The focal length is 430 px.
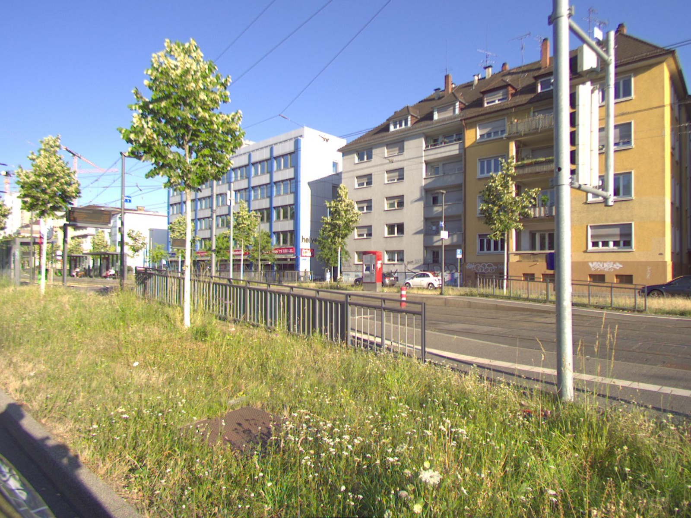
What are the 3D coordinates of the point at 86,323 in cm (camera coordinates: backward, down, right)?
(-887, 129, -532)

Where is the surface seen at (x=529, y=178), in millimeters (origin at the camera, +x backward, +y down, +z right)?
(-32964, -6021, 14075)

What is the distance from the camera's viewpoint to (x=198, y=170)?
792 cm

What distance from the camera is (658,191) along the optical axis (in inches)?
1081

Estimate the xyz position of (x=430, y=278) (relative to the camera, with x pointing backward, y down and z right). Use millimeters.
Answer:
(-36015, 1548, 7140)

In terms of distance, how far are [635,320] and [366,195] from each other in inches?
1439

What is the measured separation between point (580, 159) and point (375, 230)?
822 inches

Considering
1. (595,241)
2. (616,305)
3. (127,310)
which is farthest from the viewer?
(595,241)

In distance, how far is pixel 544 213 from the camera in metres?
32.3

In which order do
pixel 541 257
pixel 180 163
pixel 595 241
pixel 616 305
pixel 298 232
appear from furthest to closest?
1. pixel 298 232
2. pixel 541 257
3. pixel 595 241
4. pixel 616 305
5. pixel 180 163

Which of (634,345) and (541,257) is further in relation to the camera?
(541,257)

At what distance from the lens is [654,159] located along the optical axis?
27624mm

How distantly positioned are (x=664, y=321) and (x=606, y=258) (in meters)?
19.8

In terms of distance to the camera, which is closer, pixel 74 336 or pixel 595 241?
pixel 74 336

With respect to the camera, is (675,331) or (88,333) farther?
(675,331)

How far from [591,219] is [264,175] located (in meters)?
42.1

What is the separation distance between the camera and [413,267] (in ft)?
140

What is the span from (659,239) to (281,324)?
1145 inches

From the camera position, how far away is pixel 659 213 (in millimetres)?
27428

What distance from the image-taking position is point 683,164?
1329 inches

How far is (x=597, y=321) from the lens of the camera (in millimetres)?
11965

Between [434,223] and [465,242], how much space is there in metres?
4.64

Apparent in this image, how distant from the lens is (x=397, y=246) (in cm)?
4421
